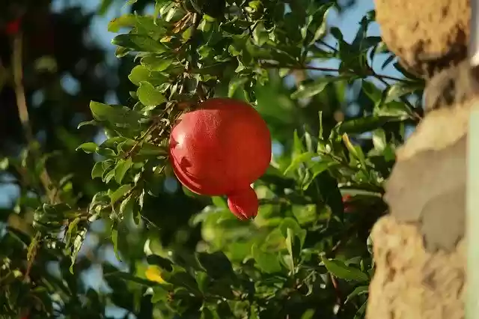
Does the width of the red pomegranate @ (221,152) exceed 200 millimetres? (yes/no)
No
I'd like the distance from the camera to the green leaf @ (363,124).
About 1023 millimetres
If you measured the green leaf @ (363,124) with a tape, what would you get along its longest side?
About 61 millimetres
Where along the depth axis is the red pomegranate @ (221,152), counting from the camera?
About 791 millimetres
